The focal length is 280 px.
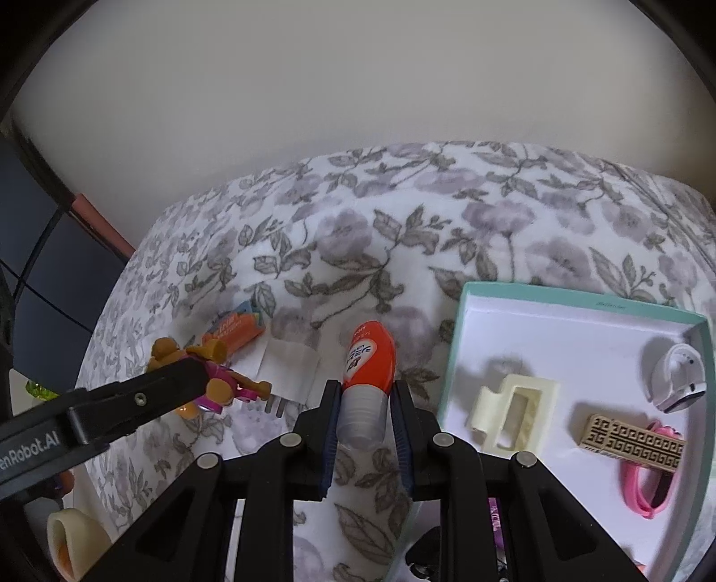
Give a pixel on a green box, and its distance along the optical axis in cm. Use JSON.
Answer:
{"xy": [577, 297], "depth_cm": 14.3}

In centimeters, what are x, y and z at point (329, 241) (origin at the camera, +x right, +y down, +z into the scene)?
(-3.4, -7.4, 27.1)

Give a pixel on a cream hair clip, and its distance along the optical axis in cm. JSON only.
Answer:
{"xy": [514, 413], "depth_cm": 13.9}

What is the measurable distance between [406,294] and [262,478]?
17.9cm

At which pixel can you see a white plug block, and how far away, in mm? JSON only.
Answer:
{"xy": [288, 369], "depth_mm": 190}

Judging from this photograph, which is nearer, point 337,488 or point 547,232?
point 337,488

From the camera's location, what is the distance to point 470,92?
24.2 centimetres

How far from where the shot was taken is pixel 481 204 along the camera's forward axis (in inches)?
9.27

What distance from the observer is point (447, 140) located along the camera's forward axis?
30.9 centimetres

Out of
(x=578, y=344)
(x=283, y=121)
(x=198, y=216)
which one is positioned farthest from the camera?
(x=198, y=216)

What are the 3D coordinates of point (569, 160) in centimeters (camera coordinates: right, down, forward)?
(25.4, -19.1, 22.6)

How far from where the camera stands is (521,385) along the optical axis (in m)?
0.133

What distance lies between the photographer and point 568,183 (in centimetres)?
21.4

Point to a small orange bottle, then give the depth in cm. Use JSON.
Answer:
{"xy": [367, 358], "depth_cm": 12.1}

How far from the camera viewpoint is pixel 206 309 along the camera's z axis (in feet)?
0.969

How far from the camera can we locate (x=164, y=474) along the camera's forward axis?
20.8 centimetres

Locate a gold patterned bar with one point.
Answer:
(631, 440)

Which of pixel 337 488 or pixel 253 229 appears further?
pixel 253 229

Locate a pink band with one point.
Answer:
(645, 488)

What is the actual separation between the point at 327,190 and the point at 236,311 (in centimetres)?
19.2

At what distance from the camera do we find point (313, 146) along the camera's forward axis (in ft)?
1.267

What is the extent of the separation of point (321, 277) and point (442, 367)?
0.459 ft

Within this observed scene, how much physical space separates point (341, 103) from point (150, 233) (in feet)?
2.105
